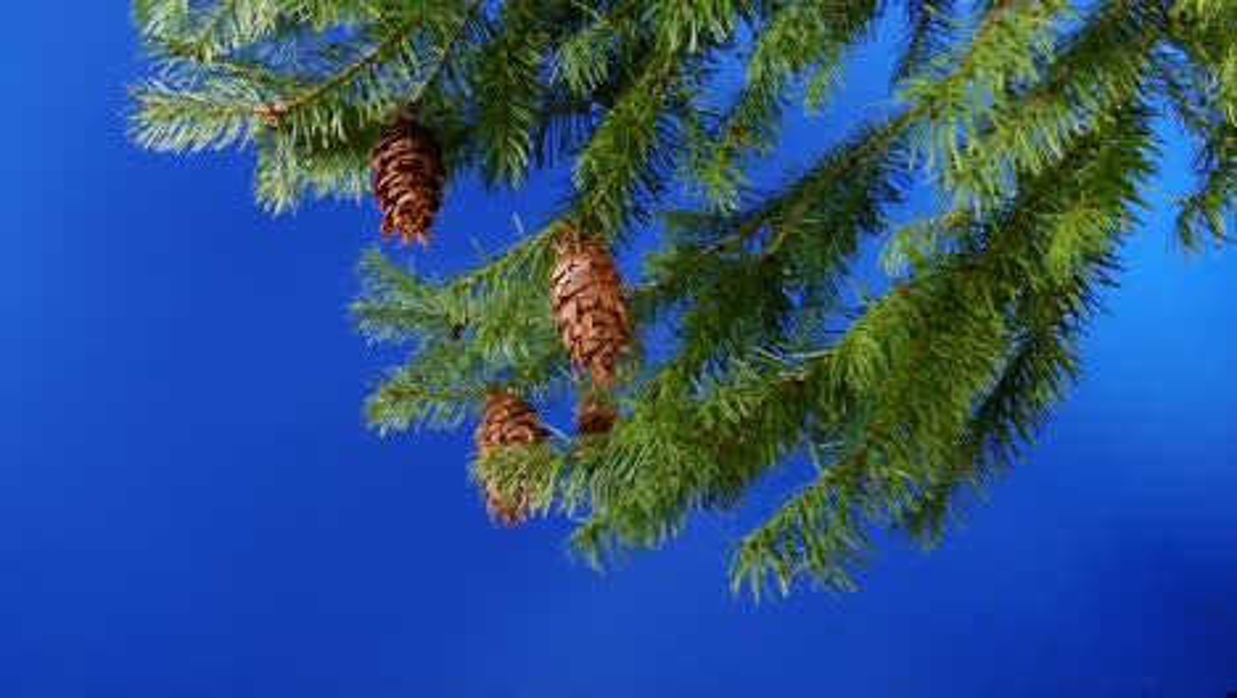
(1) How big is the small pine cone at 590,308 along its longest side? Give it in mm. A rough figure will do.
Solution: 73 mm.
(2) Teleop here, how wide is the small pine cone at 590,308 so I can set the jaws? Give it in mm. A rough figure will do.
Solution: 33 mm.
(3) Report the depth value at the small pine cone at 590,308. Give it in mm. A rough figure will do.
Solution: 1116 mm.
